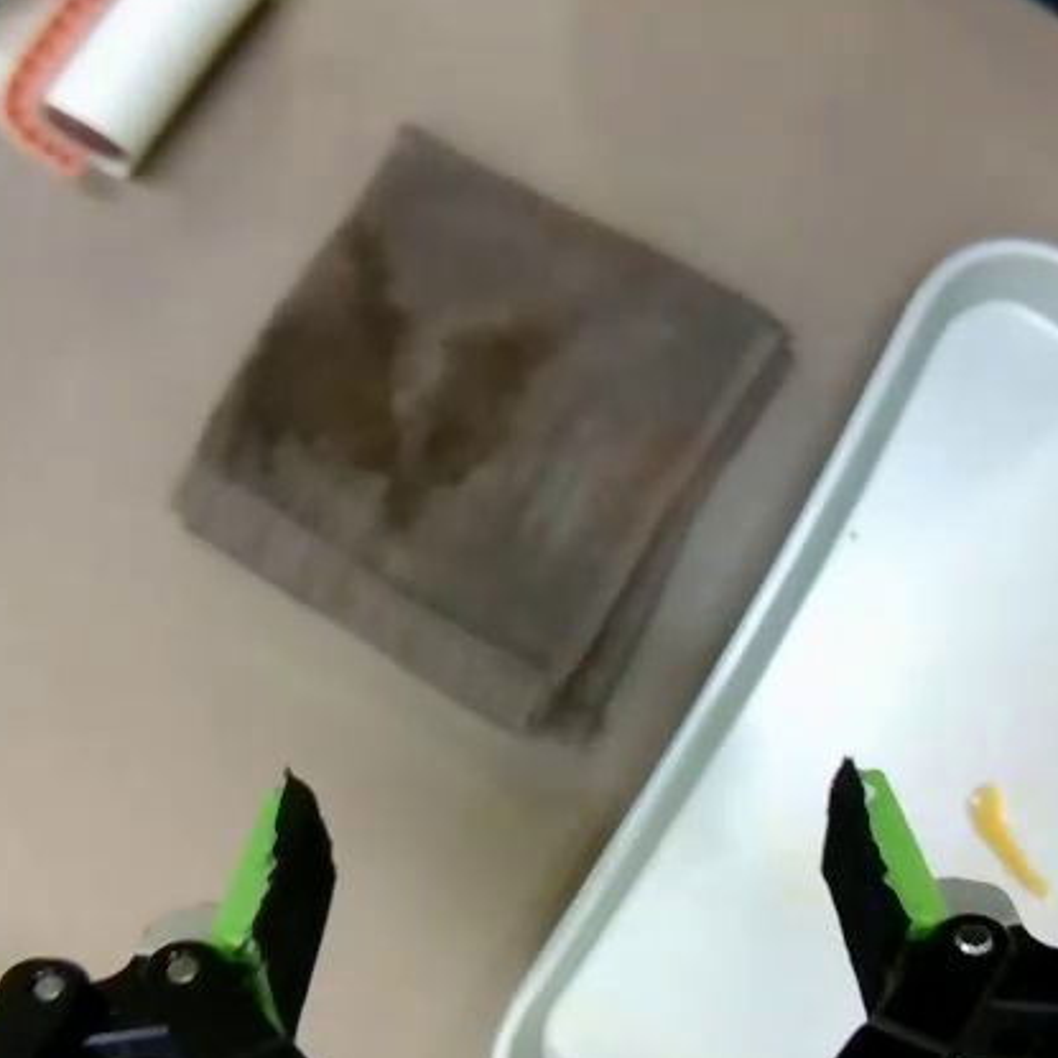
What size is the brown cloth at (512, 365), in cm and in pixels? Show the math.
Real size ≈ 17.0 cm
Opposite edges: (372, 643), (589, 216)
Size in the image = √((589 − 372)² + (643 − 216)²) = 479 px
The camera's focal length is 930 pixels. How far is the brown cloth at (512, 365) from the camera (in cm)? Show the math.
Distance = focal length × real size ÷ size in the image = 930 × 17.0 ÷ 479 = 33.0 cm
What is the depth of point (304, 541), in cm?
33.2
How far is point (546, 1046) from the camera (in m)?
0.30
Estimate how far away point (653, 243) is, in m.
0.31
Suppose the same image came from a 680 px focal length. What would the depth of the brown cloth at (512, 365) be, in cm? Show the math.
Distance = focal length × real size ÷ size in the image = 680 × 17.0 ÷ 479 = 24.1 cm
